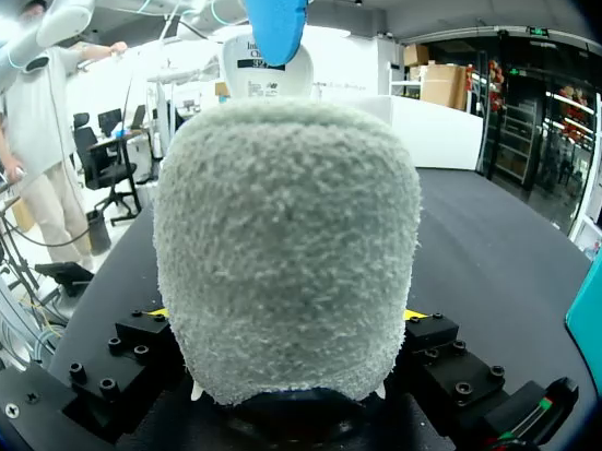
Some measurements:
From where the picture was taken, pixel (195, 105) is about 3.6 meters away.
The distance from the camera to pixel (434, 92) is 2.6 meters.
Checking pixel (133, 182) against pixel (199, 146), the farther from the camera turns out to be pixel (133, 182).
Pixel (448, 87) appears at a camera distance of 2.3 meters.
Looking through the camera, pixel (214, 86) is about 3.3 meters away.
